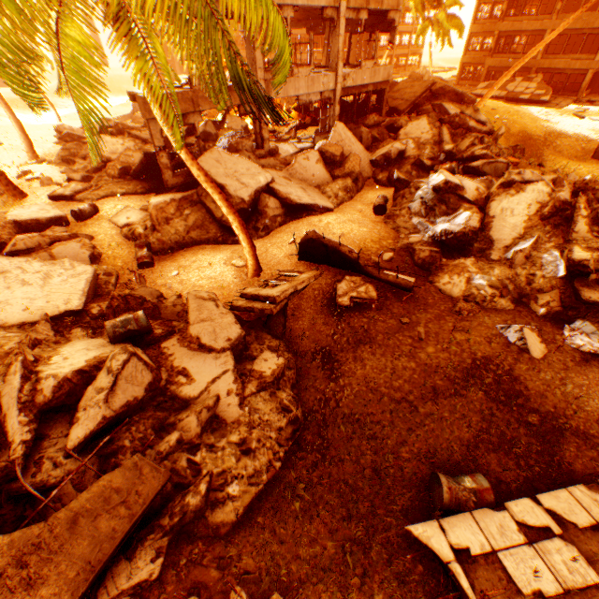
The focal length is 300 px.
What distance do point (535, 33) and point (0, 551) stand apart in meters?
49.0

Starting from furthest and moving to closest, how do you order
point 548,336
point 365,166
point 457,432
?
1. point 365,166
2. point 548,336
3. point 457,432

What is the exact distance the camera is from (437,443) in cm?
584

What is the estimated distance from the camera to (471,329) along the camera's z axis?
303 inches

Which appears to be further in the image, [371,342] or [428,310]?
[428,310]

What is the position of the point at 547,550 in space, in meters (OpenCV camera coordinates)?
(3.50, 3.56, 4.24)

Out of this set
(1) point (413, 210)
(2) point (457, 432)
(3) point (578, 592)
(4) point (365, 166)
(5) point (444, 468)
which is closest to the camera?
(3) point (578, 592)

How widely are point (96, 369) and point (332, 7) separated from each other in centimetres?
1686

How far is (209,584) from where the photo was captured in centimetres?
407

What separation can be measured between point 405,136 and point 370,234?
856 centimetres

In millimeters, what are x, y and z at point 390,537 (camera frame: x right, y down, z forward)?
(1492, 3896, 4898)

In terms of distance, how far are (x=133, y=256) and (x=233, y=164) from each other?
16.7 feet

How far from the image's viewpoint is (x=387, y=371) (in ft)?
23.0

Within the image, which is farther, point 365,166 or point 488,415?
point 365,166

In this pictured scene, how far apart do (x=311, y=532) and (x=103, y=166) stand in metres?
17.8

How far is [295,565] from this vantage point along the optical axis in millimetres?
4445

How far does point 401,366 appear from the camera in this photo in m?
7.05

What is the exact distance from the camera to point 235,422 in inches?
232

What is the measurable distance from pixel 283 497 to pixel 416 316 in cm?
548

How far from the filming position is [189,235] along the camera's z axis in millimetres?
11047

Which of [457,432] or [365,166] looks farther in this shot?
[365,166]

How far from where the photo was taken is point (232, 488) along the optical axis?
509 cm

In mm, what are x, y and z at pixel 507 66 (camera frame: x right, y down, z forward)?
(22989, -25675, 33062)
